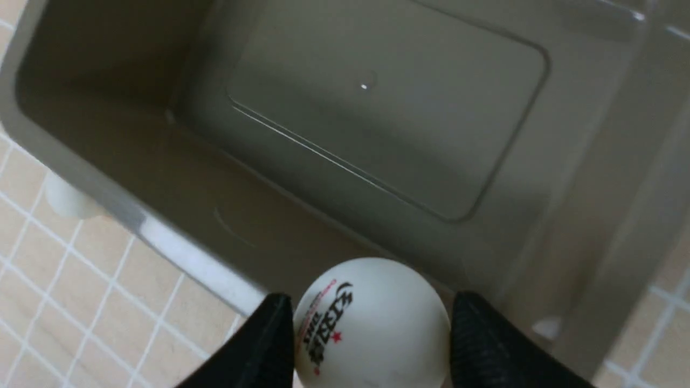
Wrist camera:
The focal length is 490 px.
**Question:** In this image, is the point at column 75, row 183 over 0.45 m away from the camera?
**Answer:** No.

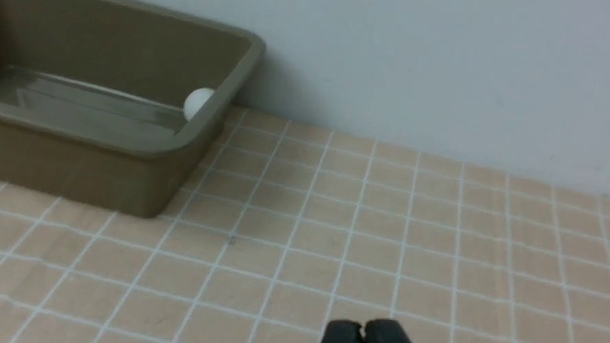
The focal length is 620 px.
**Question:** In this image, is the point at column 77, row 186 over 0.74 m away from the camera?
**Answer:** No.

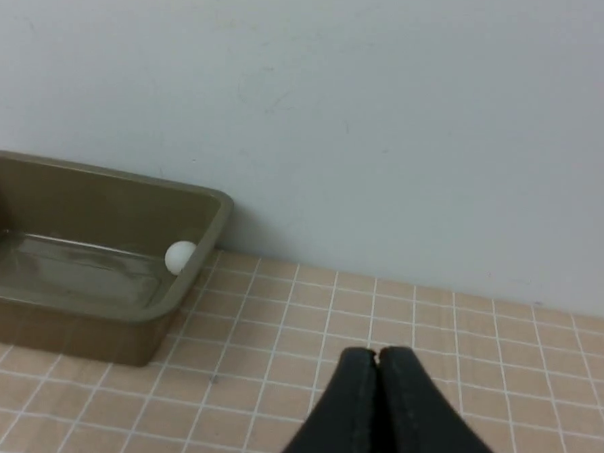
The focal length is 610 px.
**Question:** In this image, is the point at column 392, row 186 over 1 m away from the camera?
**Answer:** No.

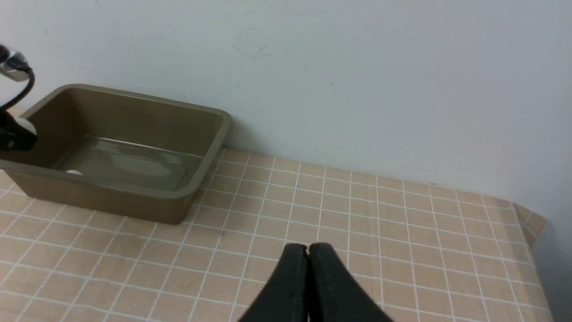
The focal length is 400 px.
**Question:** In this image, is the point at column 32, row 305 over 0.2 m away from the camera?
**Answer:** Yes.

